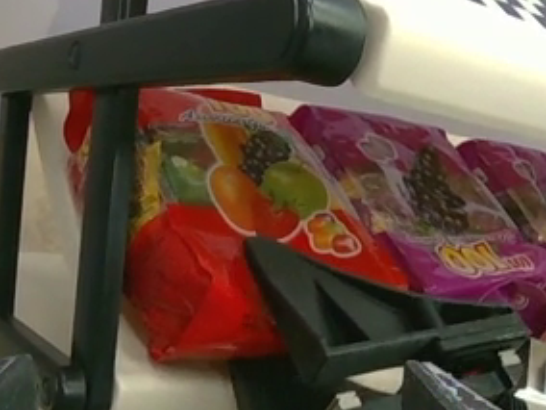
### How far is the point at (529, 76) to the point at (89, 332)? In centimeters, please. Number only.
20.6

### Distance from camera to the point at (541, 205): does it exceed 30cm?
yes

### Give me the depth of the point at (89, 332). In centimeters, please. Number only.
32.5

